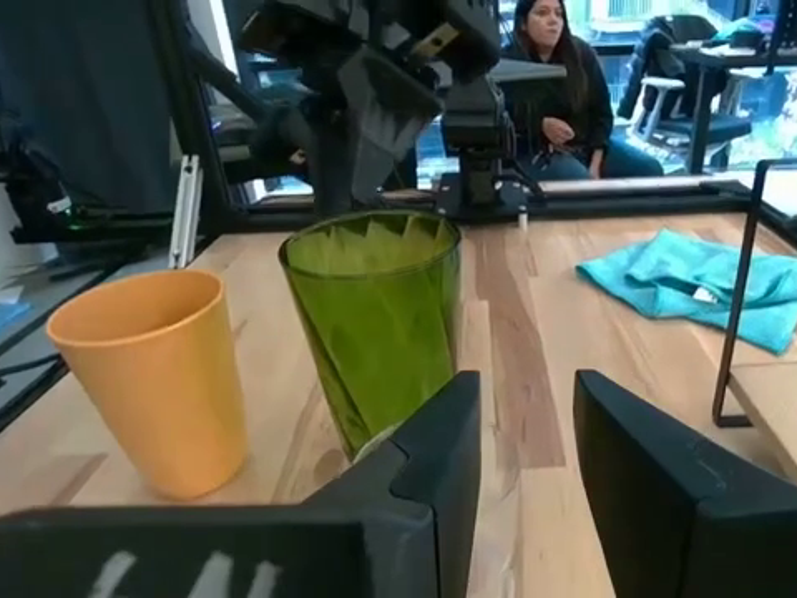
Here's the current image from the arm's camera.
[request] If you were aiming the camera, would you swing it right or left to put the orange cup dead centre?
[a] left
[b] right
[reply] a
[request] Which word wrongly describes where the orange cup is relative to the green tumbler, left or right?
[a] right
[b] left
[reply] a
[request] To bring the green tumbler within the gripper's grasp, should the gripper travel toward the camera image's right side?
[a] yes
[b] no
[reply] b
